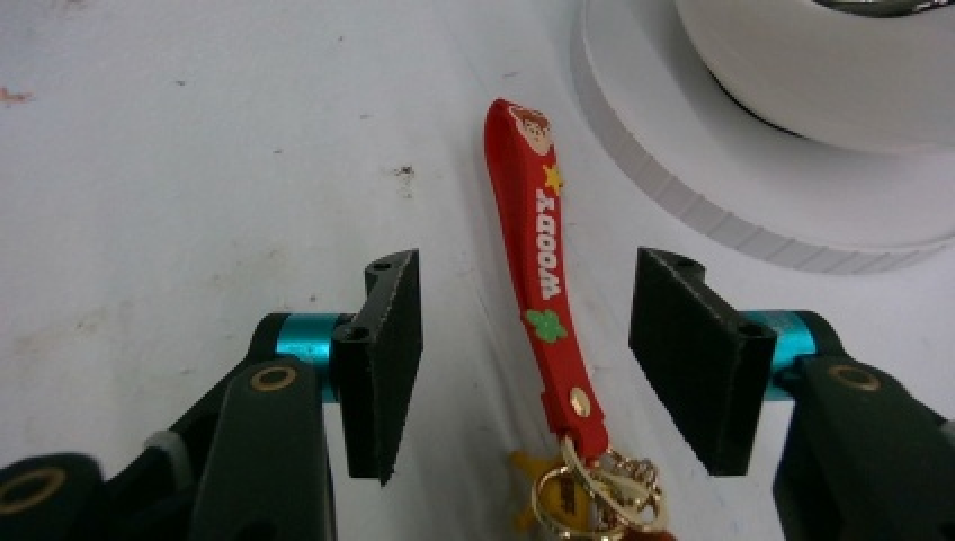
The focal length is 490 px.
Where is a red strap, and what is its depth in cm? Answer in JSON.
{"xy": [519, 147], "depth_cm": 14.5}
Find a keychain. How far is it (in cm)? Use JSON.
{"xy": [616, 479], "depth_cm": 11.2}
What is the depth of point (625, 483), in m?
0.111
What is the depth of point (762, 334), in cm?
7.1
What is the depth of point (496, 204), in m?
0.157
